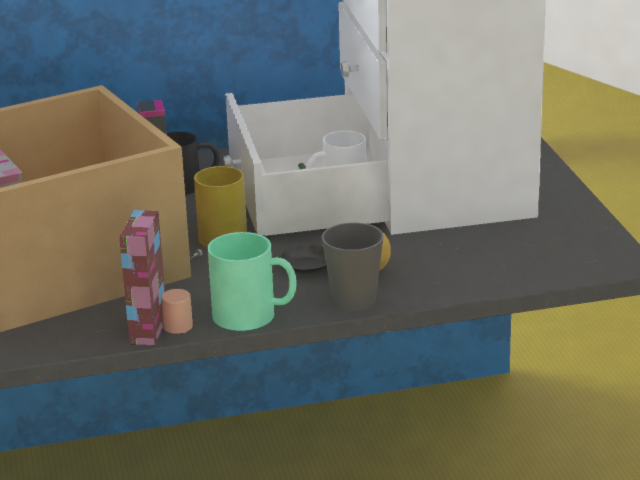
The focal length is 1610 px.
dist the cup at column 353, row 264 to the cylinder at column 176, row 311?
0.27 m
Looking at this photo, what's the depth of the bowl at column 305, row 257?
2.54 m
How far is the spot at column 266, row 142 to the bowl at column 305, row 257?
0.37 m
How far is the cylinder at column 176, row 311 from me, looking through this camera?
2.33 m
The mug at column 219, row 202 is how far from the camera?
2.54 m
